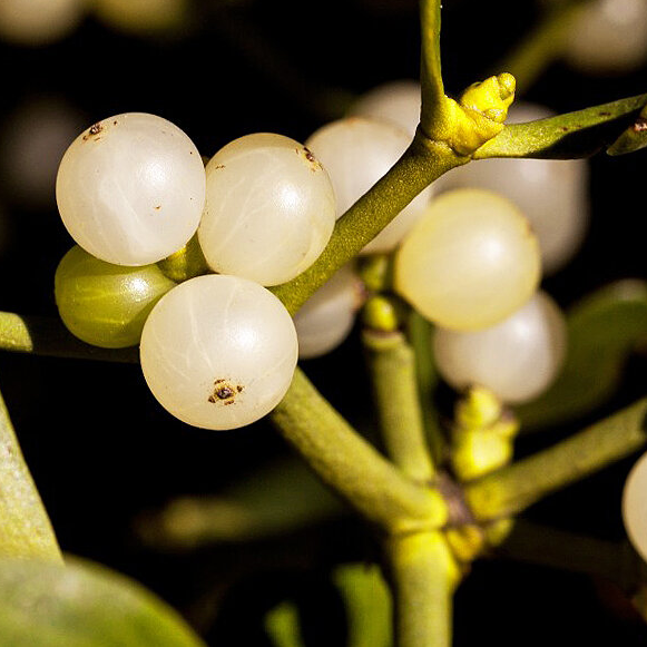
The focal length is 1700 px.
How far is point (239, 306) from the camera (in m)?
0.086
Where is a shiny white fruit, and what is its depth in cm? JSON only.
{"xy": [536, 192], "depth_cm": 11.5}
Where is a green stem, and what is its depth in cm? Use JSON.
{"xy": [599, 443], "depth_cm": 10.1}
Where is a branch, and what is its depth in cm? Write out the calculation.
Pixel: (353, 464)
Opposite edges: (282, 400), (431, 528)
Apparent size = √((431 - 282)² + (528 - 400)²) = 196 px
Real size ≈ 1.1 cm
Depth = focal length · real size / apparent size = 1700 · 1.1 / 196 = 9.5 cm
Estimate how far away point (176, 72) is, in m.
0.153
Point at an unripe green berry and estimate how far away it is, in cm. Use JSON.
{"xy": [106, 297], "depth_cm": 8.8}
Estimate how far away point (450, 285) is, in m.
0.099
